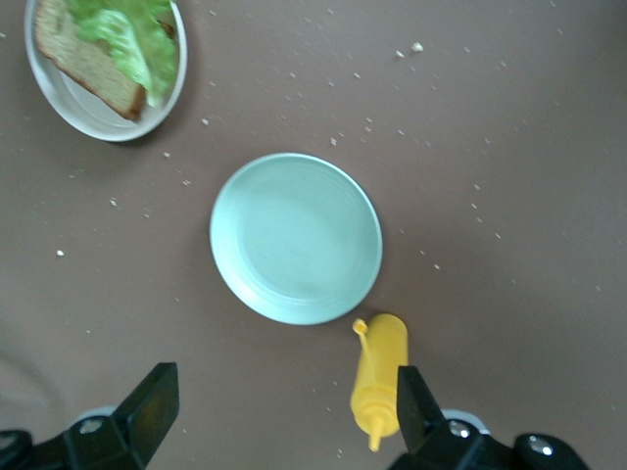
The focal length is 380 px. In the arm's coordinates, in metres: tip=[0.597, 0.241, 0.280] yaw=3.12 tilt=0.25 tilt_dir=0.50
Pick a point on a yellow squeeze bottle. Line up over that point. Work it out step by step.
Yellow squeeze bottle: at (384, 337)
Going straight down, the gripper lands at: (357, 233)
Gap right in the image ≈ 0.035 m
Gap up in the image ≈ -0.100 m
Image right, in the arm's axes = (cos(yaw), sin(yaw)) = (cos(3.12), sin(3.12)) = (-1.000, 0.022)
Image up, in the arm's axes = (-sin(yaw), cos(yaw)) = (-0.022, -1.000)
Move = gap right × image right + gap up × image up = 0.035 × (-1.000, 0.022) + (-0.100) × (-0.022, -1.000) = (-0.033, 0.101) m
Target = tip + move = (0.597, 0.241) + (-0.033, 0.101) = (0.564, 0.342) m
Length of the move = √((-0.033)² + 0.101²) = 0.106 m
Lined up already (within 0.02 m)? 0.106 ≥ 0.02, so no
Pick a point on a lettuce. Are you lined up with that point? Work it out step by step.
Lettuce: at (142, 51)
Going straight down, the gripper lands at: (357, 233)
Gap right in the image ≈ -0.229 m
Gap up in the image ≈ 0.195 m
Image right, in the arm's axes = (cos(yaw), sin(yaw)) = (cos(3.12), sin(3.12)) = (-1.000, 0.022)
Image up, in the arm's axes = (-sin(yaw), cos(yaw)) = (-0.022, -1.000)
Move = gap right × image right + gap up × image up = -0.229 × (-1.000, 0.022) + 0.195 × (-0.022, -1.000) = (0.225, -0.200) m
Target = tip + move = (0.597, 0.241) + (0.225, -0.200) = (0.822, 0.041) m
Length of the move = √(0.225² + (-0.200)²) = 0.301 m
Lined up (within 0.02 m)? 0.301 ≥ 0.02, so no
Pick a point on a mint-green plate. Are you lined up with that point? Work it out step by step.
Mint-green plate: at (295, 229)
Going straight down, the gripper lands at: (357, 233)
Gap right in the image ≈ -0.072 m
Gap up in the image ≈ 0.000 m
Image right, in the arm's axes = (cos(yaw), sin(yaw)) = (cos(3.12), sin(3.12)) = (-1.000, 0.022)
Image up, in the arm's axes = (-sin(yaw), cos(yaw)) = (-0.022, -1.000)
Move = gap right × image right + gap up × image up = -0.072 × (-1.000, 0.022) + 0.000 × (-0.022, -1.000) = (0.072, -0.002) m
Target = tip + move = (0.597, 0.241) + (0.072, -0.002) = (0.669, 0.239) m
Length of the move = √(0.072² + (-0.002)²) = 0.072 m
Lined up (within 0.02 m)? 0.072 ≥ 0.02, so no
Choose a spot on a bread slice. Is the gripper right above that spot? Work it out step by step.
Bread slice: at (85, 63)
Going straight down, the gripper lands at: (357, 233)
Gap right in the image ≈ -0.309 m
Gap up in the image ≈ 0.189 m
Image right, in the arm's axes = (cos(yaw), sin(yaw)) = (cos(3.12), sin(3.12)) = (-1.000, 0.022)
Image up, in the arm's axes = (-sin(yaw), cos(yaw)) = (-0.022, -1.000)
Move = gap right × image right + gap up × image up = -0.309 × (-1.000, 0.022) + 0.189 × (-0.022, -1.000) = (0.305, -0.196) m
Target = tip + move = (0.597, 0.241) + (0.305, -0.196) = (0.902, 0.045) m
Length of the move = √(0.305² + (-0.196)²) = 0.363 m
Lined up (within 0.02 m)? 0.363 ≥ 0.02, so no
